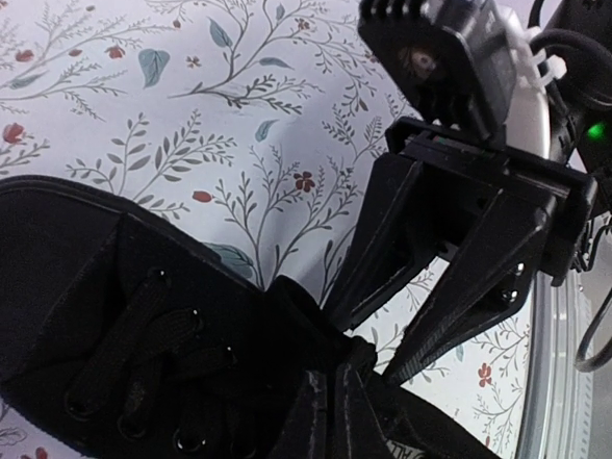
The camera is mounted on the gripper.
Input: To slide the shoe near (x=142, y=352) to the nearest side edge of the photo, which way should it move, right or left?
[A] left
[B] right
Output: [A] left
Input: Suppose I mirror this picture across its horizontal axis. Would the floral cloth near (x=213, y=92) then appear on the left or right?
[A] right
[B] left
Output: [B] left
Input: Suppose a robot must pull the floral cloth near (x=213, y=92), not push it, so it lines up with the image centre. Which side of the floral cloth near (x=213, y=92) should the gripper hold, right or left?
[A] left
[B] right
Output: [B] right
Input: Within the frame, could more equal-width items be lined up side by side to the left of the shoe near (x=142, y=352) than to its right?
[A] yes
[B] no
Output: [B] no
